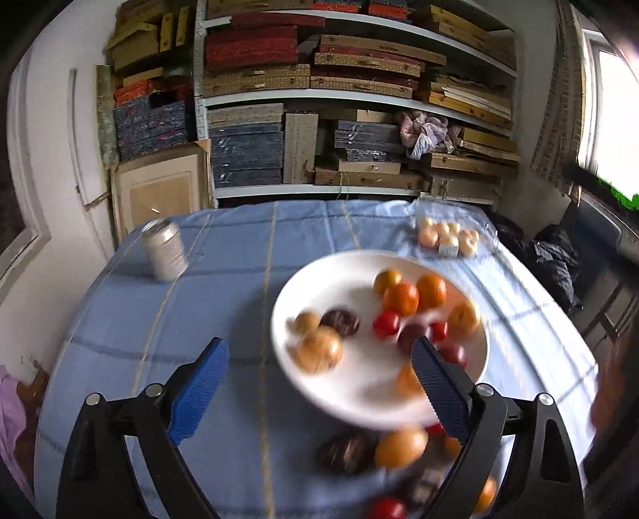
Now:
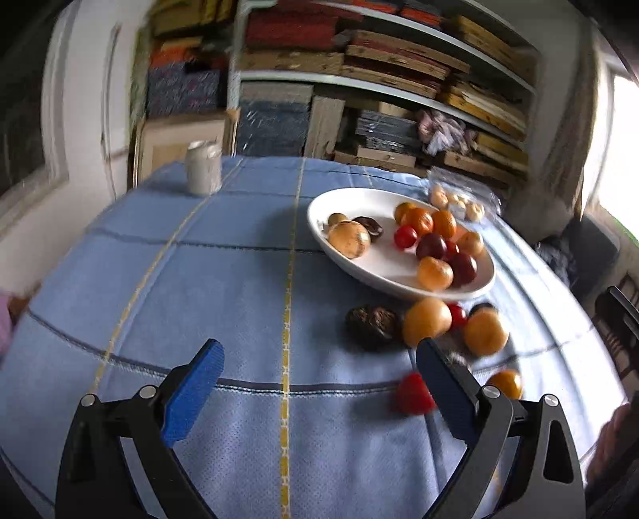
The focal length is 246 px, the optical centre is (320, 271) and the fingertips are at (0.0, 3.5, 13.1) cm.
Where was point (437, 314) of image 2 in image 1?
[410, 446]
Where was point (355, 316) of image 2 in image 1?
[325, 456]
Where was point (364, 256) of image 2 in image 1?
[338, 367]
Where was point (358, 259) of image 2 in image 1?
[330, 375]
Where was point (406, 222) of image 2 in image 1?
[387, 304]
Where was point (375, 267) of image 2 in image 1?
[350, 378]
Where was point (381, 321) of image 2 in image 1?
[352, 456]
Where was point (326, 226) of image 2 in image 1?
[295, 328]
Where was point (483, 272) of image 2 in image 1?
[474, 357]
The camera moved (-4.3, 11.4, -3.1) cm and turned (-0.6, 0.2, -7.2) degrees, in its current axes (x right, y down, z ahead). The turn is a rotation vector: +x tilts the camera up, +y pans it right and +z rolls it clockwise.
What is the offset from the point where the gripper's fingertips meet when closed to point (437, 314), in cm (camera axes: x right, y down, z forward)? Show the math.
Same point in image 1: (410, 446)
Lens distortion: too large to triangulate
Depth by eye ≈ 18.4 cm
Right of the camera ≈ 9.5 cm
Down from the camera ≈ 3.5 cm
Offset = (right, down, depth) - fingertips = (9.5, 3.5, 18.4) - (0.0, 3.5, 13.1) = (9.5, 0.0, 5.3) cm
Is that point where the fingertips would close? no
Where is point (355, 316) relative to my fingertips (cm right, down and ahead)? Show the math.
Same point in image 1: (325, 456)
Lens distortion: too large to triangulate
Depth by eye ≈ 19.7 cm
Right of the camera = (x - centre x) · depth / focal length = (355 - 320) · 19.7 / 246 = 2.8 cm
Down from the camera = (y - centre y) · depth / focal length = (316 - 271) · 19.7 / 246 = 3.6 cm
Offset = (right, down, depth) - fingertips = (2.8, 3.6, 19.7) - (0.0, 3.5, 13.1) = (2.8, 0.1, 6.6) cm
Is that point where the fingertips would close? no
